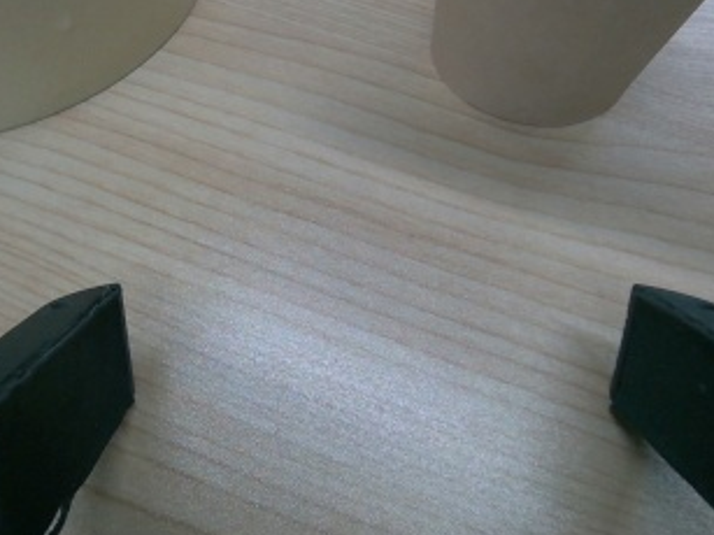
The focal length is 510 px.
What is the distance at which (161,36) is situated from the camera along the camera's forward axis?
135 millimetres

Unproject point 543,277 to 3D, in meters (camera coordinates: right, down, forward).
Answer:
(0.040, 0.002, 0.111)

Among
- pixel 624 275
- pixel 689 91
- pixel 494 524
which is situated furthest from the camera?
pixel 689 91

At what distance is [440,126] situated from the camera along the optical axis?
128 millimetres

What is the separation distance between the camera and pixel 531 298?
0.108 meters

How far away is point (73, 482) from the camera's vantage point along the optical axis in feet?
0.215

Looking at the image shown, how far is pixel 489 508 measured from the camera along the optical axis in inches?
3.56

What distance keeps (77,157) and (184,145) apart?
26mm

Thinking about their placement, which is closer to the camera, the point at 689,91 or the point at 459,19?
the point at 459,19

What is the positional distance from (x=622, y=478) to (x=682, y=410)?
2.7cm

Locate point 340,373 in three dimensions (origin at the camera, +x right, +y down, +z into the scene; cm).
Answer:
(-0.3, 2.1, 9.9)

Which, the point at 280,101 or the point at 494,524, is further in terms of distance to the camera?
the point at 280,101

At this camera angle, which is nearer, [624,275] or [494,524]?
[494,524]

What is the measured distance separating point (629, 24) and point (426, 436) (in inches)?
3.47

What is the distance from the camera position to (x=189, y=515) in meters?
0.087

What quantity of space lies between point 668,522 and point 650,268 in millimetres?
50

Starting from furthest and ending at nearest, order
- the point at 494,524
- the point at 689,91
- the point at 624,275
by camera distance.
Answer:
1. the point at 689,91
2. the point at 624,275
3. the point at 494,524

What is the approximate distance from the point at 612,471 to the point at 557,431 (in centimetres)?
1.1

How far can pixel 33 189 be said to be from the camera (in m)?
0.115

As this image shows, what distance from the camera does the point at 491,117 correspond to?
130mm

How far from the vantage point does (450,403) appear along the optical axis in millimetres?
98

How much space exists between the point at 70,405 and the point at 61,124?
8.9 cm

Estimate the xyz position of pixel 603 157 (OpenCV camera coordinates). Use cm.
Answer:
(6.0, -2.7, 12.6)
